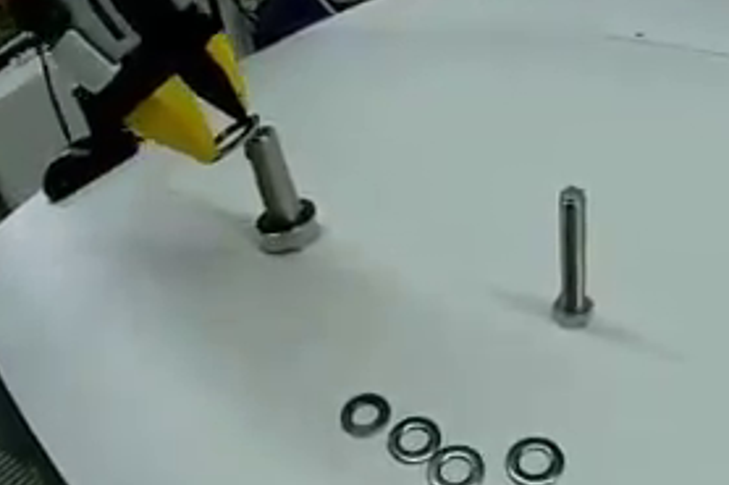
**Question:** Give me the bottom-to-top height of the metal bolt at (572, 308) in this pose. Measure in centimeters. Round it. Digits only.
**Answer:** 6

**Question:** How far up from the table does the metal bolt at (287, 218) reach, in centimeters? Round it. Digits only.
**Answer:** 6

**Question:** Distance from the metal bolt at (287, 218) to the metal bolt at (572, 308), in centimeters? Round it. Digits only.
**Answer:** 16

